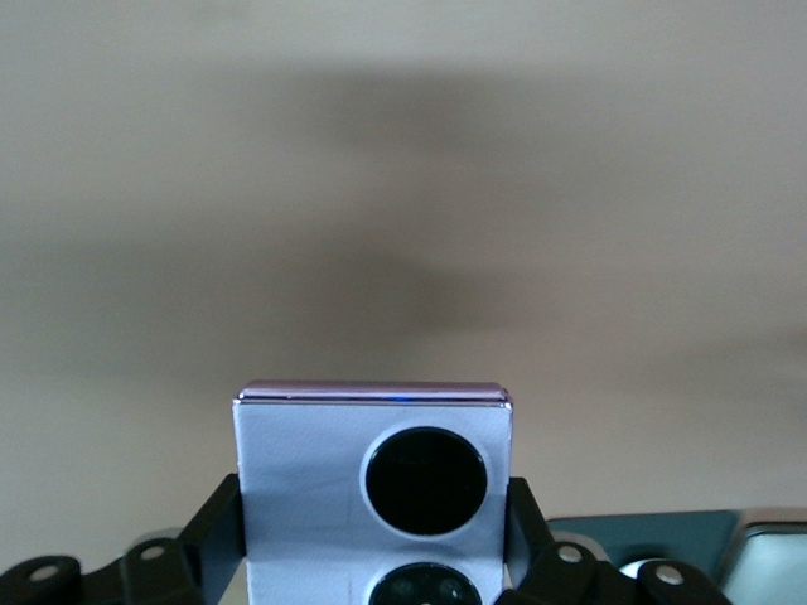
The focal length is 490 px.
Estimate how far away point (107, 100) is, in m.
0.239
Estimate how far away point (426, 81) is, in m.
0.235
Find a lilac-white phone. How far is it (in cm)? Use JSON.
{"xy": [372, 504], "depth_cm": 13.0}
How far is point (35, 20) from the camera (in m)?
0.223
